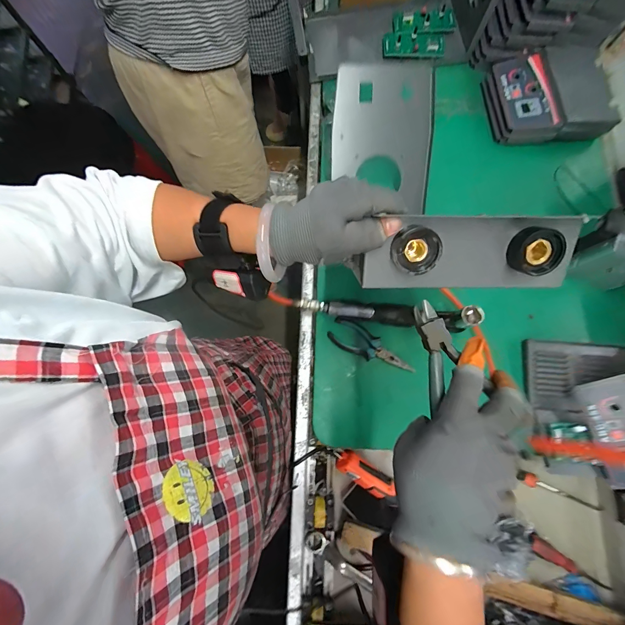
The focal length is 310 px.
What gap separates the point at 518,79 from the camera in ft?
2.081

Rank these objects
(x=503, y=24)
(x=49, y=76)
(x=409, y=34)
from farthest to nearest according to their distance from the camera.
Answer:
(x=49, y=76) → (x=409, y=34) → (x=503, y=24)

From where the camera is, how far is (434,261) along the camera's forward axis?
0.253 meters

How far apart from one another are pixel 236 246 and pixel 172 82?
525 mm

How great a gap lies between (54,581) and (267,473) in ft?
0.762

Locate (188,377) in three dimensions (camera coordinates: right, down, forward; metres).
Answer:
(-0.097, 0.051, 0.239)

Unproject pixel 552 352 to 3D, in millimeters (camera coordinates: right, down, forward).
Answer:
(433, 72, 552)

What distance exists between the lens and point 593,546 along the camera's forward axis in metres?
0.565

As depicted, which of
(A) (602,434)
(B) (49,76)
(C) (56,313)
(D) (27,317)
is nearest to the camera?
(D) (27,317)

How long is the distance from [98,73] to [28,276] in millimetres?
2103

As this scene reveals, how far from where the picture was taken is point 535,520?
57.2 centimetres

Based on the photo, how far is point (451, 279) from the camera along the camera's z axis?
10.72 inches

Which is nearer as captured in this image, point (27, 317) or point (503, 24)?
point (27, 317)

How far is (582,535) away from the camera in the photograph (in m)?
0.573

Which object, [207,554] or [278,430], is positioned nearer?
[207,554]

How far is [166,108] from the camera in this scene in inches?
24.84

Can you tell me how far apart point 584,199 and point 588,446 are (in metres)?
0.492

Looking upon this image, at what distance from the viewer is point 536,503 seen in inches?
23.10

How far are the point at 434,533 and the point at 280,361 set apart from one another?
1.588ft

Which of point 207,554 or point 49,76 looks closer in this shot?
point 207,554

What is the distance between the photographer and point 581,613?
514mm

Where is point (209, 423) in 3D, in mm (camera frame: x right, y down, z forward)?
(-79, 85, 235)

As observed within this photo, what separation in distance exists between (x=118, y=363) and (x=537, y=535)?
2.391ft
